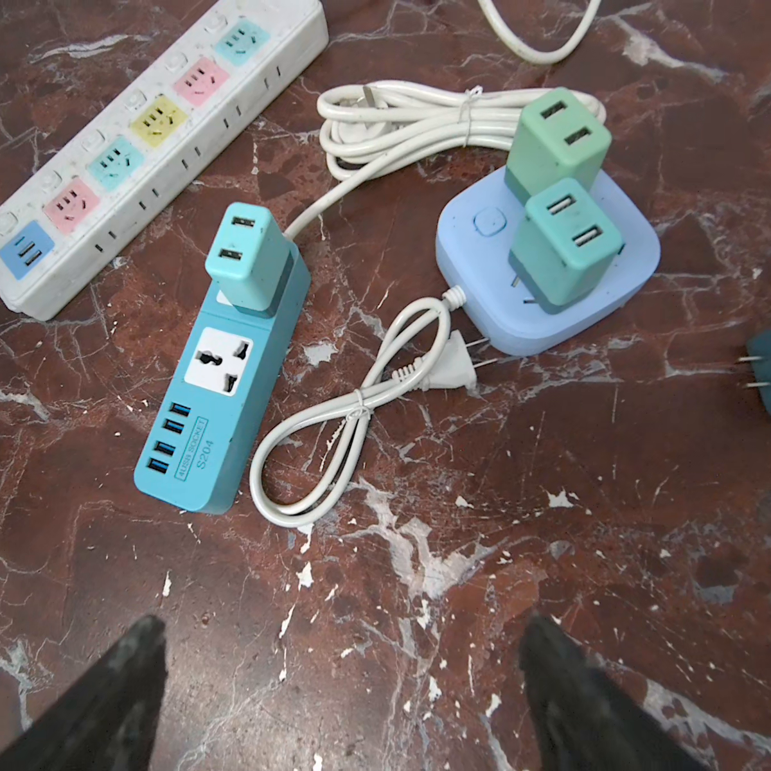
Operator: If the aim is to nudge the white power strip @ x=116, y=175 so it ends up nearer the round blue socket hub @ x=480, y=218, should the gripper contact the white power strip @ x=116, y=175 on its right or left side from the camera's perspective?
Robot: Left
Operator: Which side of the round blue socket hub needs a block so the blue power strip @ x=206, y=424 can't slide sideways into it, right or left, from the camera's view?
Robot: Left
